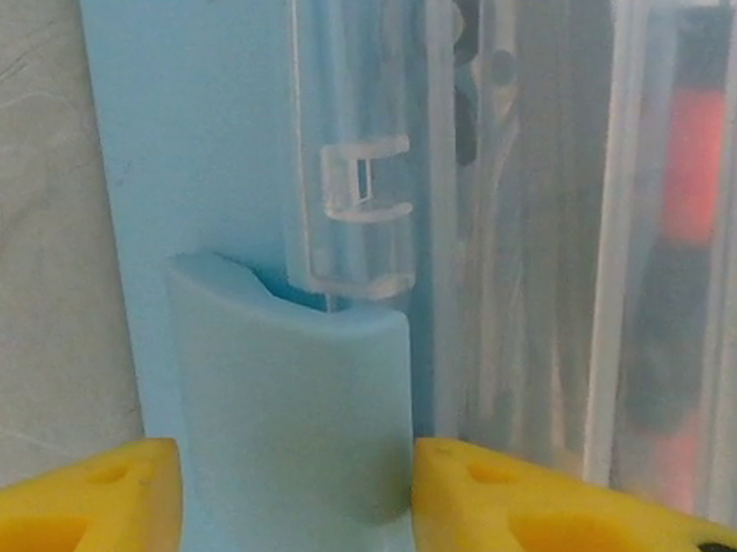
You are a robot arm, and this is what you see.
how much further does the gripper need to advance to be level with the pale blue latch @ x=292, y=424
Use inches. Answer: The pale blue latch @ x=292, y=424: 0.3 inches.
